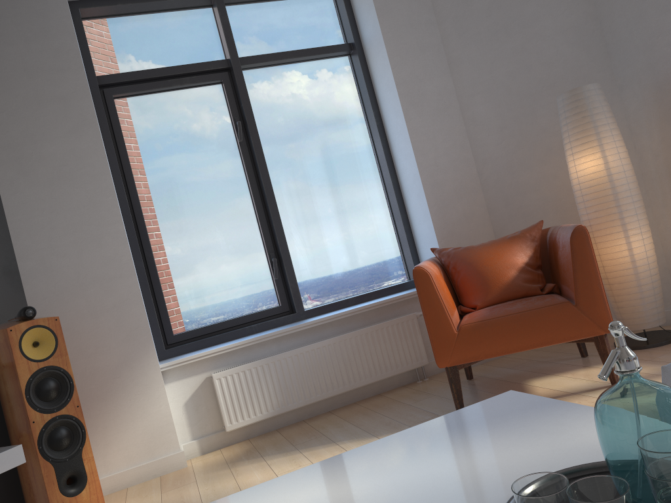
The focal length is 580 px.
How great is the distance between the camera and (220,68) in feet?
13.4

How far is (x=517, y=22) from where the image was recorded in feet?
12.9

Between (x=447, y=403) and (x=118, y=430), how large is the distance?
1852mm

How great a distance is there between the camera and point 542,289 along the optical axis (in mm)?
3187

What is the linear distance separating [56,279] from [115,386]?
0.68 m

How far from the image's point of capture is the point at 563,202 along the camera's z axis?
3.91 meters

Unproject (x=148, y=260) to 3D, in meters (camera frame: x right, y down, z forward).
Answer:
(-1.23, 0.06, 3.81)

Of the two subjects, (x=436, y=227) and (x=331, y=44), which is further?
(x=331, y=44)

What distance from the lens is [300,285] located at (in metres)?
4.15

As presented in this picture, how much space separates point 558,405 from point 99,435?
8.88 feet

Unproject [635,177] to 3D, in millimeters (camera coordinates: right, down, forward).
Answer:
(1731, -426, 3355)

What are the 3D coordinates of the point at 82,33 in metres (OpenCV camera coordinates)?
(-1.64, -1.42, 3.76)

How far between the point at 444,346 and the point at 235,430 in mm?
1475

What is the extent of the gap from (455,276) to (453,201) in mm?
879

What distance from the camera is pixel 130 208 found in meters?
3.84

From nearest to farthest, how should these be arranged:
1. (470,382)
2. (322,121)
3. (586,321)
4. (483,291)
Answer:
1. (586,321)
2. (483,291)
3. (470,382)
4. (322,121)

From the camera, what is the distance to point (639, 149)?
12.0 feet

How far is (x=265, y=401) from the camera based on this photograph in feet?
11.7

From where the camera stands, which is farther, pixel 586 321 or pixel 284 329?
pixel 284 329

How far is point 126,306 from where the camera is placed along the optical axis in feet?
11.0

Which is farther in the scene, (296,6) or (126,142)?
(296,6)

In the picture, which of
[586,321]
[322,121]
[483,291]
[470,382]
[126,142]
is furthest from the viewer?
[322,121]

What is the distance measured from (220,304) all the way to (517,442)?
118 inches
